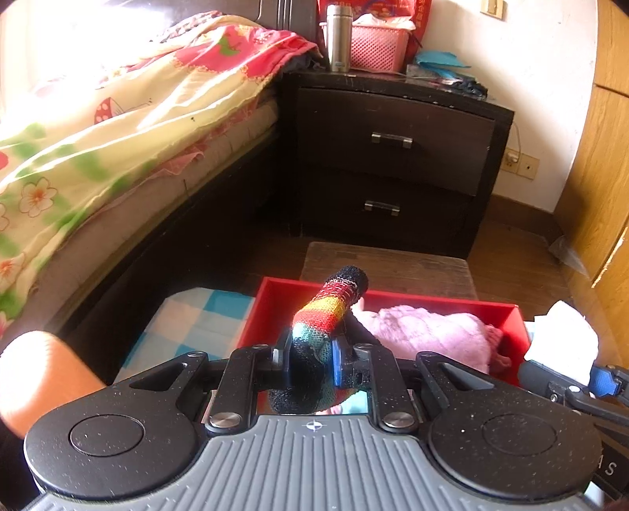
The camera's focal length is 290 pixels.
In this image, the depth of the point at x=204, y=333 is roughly 12.6in.
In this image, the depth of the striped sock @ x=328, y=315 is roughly 5.1in.
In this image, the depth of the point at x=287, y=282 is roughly 11.5in.
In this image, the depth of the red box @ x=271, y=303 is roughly 11.9in.
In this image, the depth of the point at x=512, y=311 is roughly 10.6in.
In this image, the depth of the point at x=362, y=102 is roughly 22.4in.
